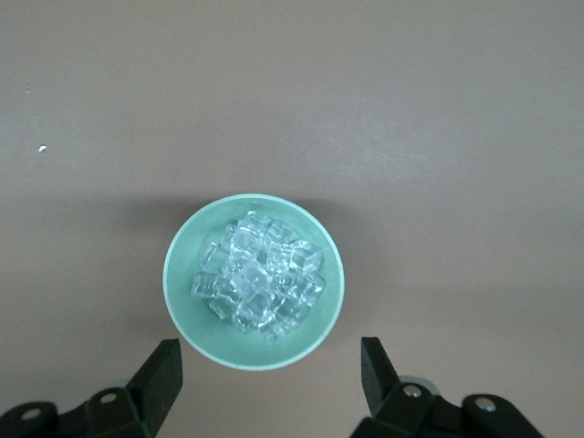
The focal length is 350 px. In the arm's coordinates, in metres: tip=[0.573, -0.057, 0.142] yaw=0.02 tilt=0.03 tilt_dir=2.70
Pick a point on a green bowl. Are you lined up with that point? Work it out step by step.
Green bowl: pixel (213, 337)
Going straight down, the gripper lands at: (283, 277)
Offset right in the picture ≈ -0.058 m
Offset up in the picture ≈ -0.048 m
Picture right, in the arm's axes = (cos(yaw), sin(yaw)) = (cos(0.02), sin(0.02)) = (1.000, 0.020)
Picture up, in the arm's axes = (-sin(yaw), cos(yaw)) = (-0.020, 1.000)
Move = offset right * picture right + offset up * picture up = -0.058 * (1.000, 0.020) + (-0.048) * (-0.020, 1.000) = (-0.057, -0.049) m
Goal = tip + move = (0.573, -0.057) + (-0.057, -0.049) = (0.516, -0.106) m
Length of the move = sqrt((-0.057)^2 + (-0.049)^2) = 0.075 m
Lined up (within 0.02 m)? 0.075 >= 0.02, so no
